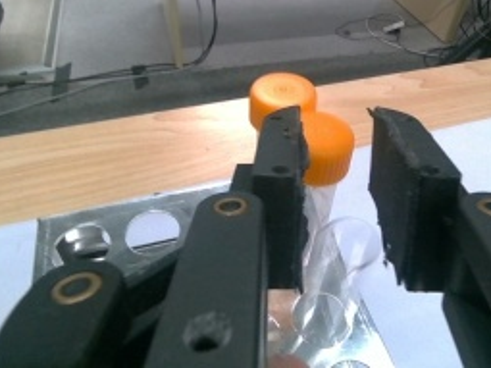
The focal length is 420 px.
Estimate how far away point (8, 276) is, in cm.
20.7
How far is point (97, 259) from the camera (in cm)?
14.0
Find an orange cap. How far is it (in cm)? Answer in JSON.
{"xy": [282, 89], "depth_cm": 11.9}
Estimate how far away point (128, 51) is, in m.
1.624
